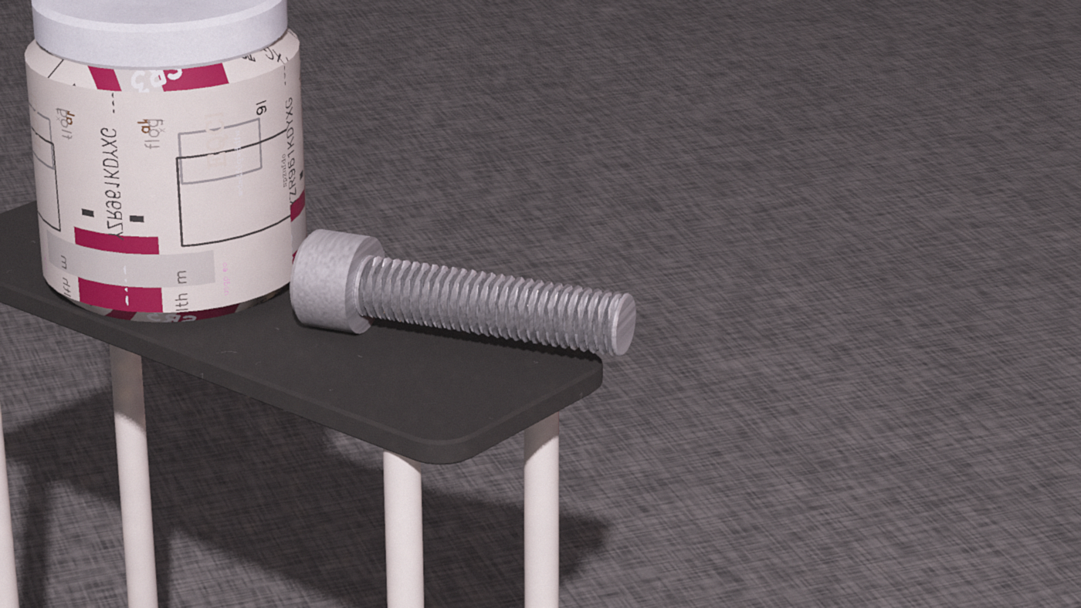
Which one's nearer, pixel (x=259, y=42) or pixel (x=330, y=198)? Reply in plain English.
Out of pixel (x=259, y=42) and pixel (x=330, y=198), closest to the camera is pixel (x=259, y=42).

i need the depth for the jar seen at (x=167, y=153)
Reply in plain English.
The distance from the camera to the jar seen at (x=167, y=153) is 0.825 meters.

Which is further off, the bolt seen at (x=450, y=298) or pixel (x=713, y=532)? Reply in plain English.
Between the bolt seen at (x=450, y=298) and pixel (x=713, y=532), the more distant from the lens is pixel (x=713, y=532).

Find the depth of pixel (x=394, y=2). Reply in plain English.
From the lens, pixel (x=394, y=2) is about 1.945 meters away.

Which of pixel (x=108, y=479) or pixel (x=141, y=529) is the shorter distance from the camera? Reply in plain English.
Of pixel (x=141, y=529) and pixel (x=108, y=479), the one nearer the lens is pixel (x=141, y=529).

